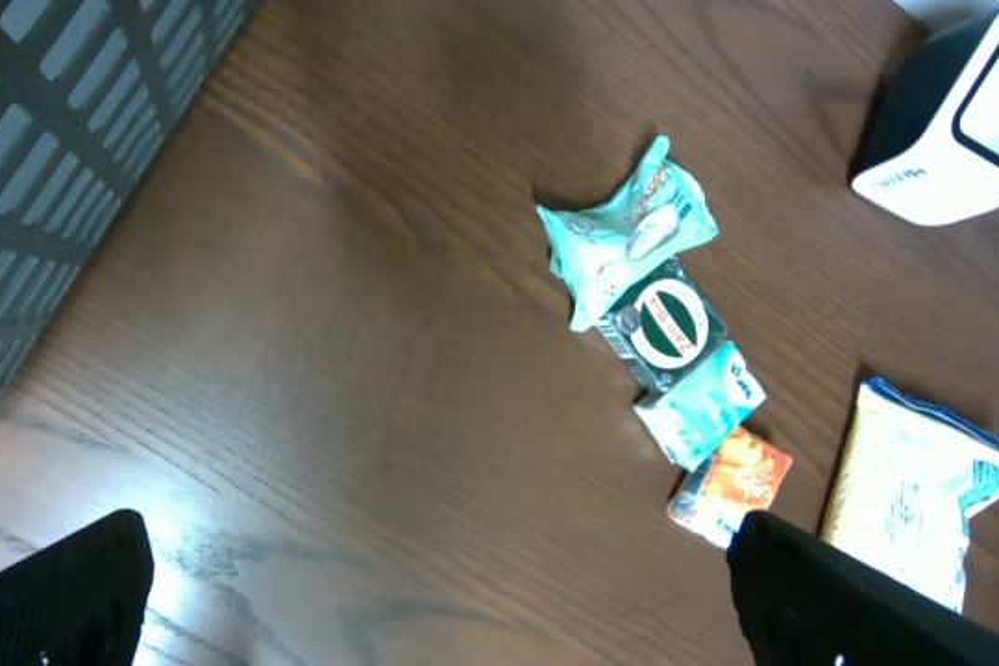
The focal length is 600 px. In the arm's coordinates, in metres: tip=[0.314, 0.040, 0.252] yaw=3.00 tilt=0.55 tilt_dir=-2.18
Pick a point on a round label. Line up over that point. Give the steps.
Round label: at (676, 324)
Spot straight below the gripper: (313, 405)
Gap right in the image: about 0.220 m
Gap up in the image: about 0.050 m
Image right, in the arm's axes = (cos(yaw), sin(yaw)) = (cos(3.00), sin(3.00)) = (-0.990, 0.141)
Image up, in the arm's axes = (-sin(yaw), cos(yaw)) = (-0.141, -0.990)
Move = gap right * image right + gap up * image up = 0.220 * (-0.990, 0.141) + 0.050 * (-0.141, -0.990) = (-0.225, -0.018) m
New position = tip + move = (0.314, 0.040) + (-0.225, -0.018) = (0.089, 0.022) m
Length of the move = sqrt((-0.225)^2 + (-0.018)^2) = 0.226 m
Lined up already (within 0.02 m)? 0.226 >= 0.02, so no
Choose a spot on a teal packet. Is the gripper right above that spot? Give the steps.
Teal packet: at (613, 239)
Spot straight below the gripper: (313, 405)
Gap right in the image: about 0.169 m
Gap up in the image: about 0.099 m
Image right, in the arm's axes = (cos(yaw), sin(yaw)) = (cos(3.00), sin(3.00)) = (-0.990, 0.141)
Image up, in the arm's axes = (-sin(yaw), cos(yaw)) = (-0.141, -0.990)
Move = gap right * image right + gap up * image up = 0.169 * (-0.990, 0.141) + 0.099 * (-0.141, -0.990) = (-0.181, -0.074) m
New position = tip + move = (0.314, 0.040) + (-0.181, -0.074) = (0.133, -0.034) m
Length of the move = sqrt((-0.181)^2 + (-0.074)^2) = 0.196 m
Lined up (within 0.02 m)? 0.196 >= 0.02, so no
